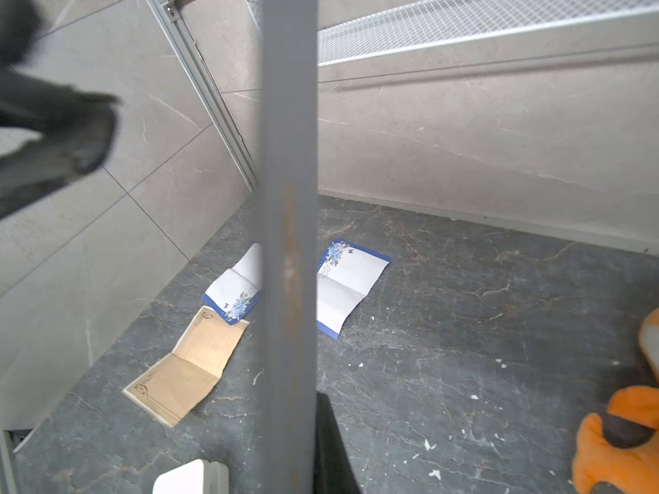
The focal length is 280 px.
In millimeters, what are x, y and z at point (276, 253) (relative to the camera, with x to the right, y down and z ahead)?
(-13, 1, 67)

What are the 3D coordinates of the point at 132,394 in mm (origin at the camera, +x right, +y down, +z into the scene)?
(-306, 214, 414)

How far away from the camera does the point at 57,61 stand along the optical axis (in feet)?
1.46

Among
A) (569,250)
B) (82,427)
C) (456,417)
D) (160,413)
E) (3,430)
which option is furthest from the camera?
(3,430)

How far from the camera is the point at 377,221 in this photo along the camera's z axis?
55.0 cm

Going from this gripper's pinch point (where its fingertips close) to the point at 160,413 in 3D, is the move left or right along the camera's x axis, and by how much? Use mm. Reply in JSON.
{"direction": "left", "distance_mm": 239}

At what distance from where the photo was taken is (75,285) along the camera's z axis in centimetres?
53.1

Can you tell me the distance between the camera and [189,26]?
22.23 inches

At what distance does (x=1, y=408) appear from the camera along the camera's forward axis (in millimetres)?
481

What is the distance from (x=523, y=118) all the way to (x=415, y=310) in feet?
0.91

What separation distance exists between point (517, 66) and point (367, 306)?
13.68 inches

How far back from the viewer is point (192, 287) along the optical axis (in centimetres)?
58.7

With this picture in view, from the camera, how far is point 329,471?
6.1cm

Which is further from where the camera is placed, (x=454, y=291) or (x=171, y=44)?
(x=171, y=44)

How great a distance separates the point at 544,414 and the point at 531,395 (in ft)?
0.06

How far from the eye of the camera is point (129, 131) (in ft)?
1.80

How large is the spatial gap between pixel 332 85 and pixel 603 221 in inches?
17.94

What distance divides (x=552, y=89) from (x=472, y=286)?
0.804 ft

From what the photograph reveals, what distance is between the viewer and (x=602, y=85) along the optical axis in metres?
0.32

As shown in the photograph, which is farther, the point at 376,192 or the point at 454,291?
the point at 376,192

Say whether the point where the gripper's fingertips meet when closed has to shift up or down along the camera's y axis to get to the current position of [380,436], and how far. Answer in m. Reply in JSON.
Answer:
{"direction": "down", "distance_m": 0.159}

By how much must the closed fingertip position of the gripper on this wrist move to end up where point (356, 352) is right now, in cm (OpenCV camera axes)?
(4.1, 9.1, 30.6)

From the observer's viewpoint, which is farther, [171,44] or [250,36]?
[171,44]

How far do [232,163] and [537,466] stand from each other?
794 millimetres

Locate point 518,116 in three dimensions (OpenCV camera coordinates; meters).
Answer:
(0.248, -0.160, 0.377)

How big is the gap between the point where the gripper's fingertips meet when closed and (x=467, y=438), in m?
0.30

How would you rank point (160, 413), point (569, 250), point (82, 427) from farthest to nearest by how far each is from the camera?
point (82, 427) → point (569, 250) → point (160, 413)
